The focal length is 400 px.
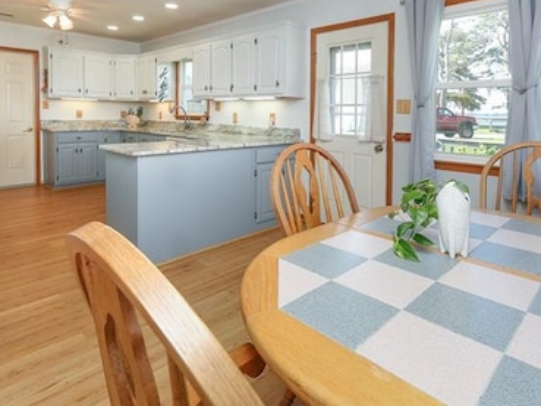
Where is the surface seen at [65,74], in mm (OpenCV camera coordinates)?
(-3013, -1910, 5905)

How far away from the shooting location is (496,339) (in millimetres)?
730

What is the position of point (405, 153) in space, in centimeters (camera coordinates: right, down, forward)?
(116, -43, 336)

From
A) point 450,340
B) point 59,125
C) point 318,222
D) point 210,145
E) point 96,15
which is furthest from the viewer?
point 59,125

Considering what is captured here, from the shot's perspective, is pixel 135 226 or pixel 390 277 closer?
pixel 390 277

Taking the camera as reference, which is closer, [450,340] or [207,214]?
[450,340]

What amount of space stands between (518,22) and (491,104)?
59cm

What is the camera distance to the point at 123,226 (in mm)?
3185

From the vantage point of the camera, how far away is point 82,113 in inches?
257

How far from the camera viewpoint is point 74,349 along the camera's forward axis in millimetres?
2001

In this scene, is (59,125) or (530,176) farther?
(59,125)

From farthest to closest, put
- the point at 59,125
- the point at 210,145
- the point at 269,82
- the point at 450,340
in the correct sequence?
1. the point at 59,125
2. the point at 269,82
3. the point at 210,145
4. the point at 450,340

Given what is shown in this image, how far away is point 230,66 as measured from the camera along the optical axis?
4573mm

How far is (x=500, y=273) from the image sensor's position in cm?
103

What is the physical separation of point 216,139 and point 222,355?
15.2 ft

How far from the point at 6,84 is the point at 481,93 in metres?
6.18

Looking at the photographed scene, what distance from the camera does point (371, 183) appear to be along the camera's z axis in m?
3.63

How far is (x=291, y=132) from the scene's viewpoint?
4287mm

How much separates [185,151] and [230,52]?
189 centimetres

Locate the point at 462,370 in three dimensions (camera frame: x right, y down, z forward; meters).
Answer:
(0.31, 0.27, 0.65)

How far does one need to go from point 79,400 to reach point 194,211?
73.9 inches

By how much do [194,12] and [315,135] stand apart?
7.41 ft

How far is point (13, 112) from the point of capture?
5.93 metres
